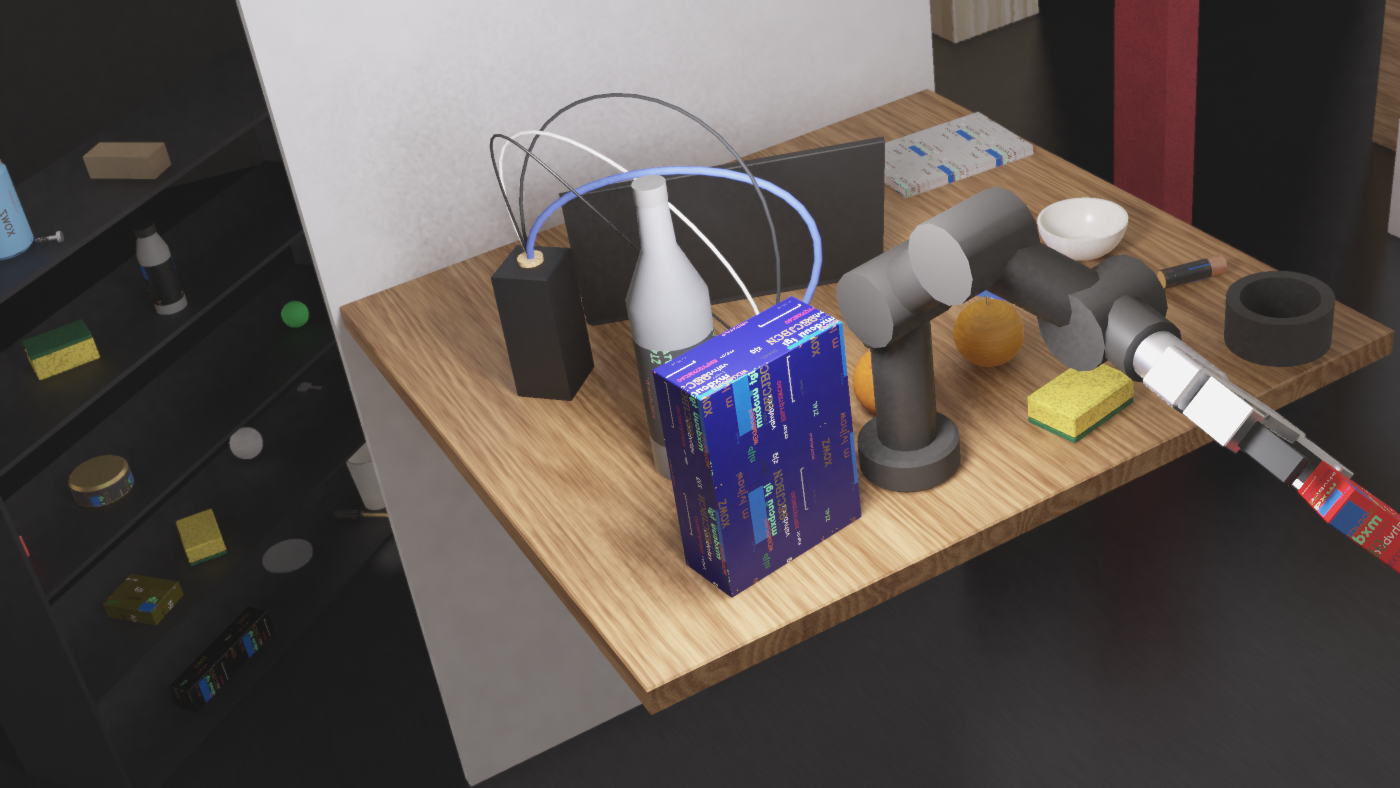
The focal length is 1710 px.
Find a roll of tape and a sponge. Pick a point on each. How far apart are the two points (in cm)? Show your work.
Roll of tape: at (1279, 334), depth ~ 163.5 cm
Sponge: at (1080, 401), depth ~ 160.0 cm
Offset across the image ~ 20.9 cm
Depth offset = 163.5 - 160.0 = 3.5 cm
Straight-line distance = sqrt(offset across the image**2 + depth offset**2) = sqrt(20.9**2 + 3.5**2) = 21.2 cm
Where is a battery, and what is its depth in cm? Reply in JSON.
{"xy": [1192, 271], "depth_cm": 178.8}
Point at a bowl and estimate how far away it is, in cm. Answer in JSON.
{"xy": [1083, 227], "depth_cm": 190.4}
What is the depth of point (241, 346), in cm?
274.9
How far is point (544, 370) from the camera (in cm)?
175.4
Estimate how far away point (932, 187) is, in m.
2.04
